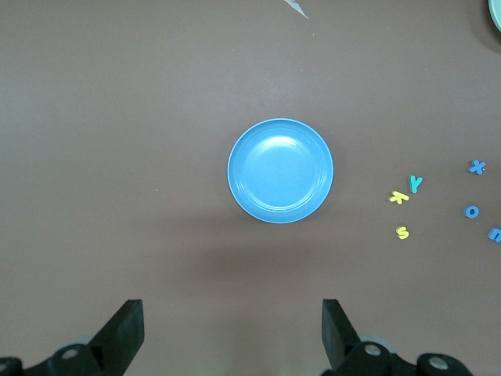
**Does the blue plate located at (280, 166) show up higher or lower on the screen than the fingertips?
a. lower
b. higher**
b. higher

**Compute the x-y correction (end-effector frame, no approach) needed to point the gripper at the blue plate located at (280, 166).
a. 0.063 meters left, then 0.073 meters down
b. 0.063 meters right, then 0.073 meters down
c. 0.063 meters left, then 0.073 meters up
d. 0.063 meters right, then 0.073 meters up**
d. 0.063 meters right, then 0.073 meters up

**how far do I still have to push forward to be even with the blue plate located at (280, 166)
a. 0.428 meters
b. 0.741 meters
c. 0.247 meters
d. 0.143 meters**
a. 0.428 meters

